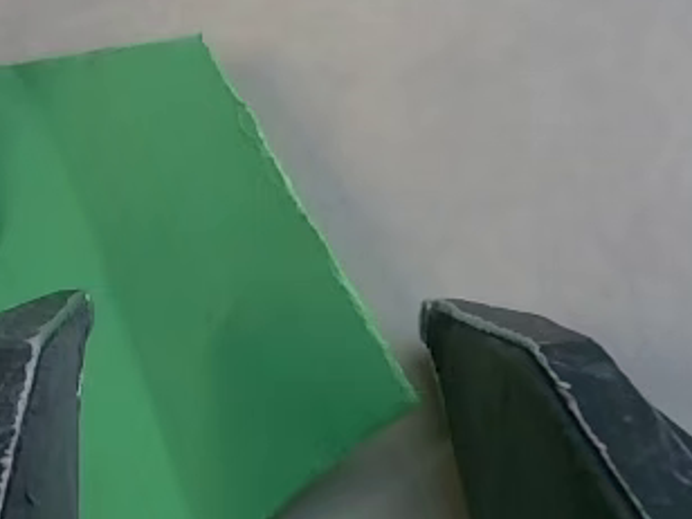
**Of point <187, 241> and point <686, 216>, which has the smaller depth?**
point <686, 216>

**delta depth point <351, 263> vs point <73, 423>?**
approximately 3.2 cm

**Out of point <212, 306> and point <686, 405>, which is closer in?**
point <686, 405>

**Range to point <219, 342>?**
approximately 11.6 cm

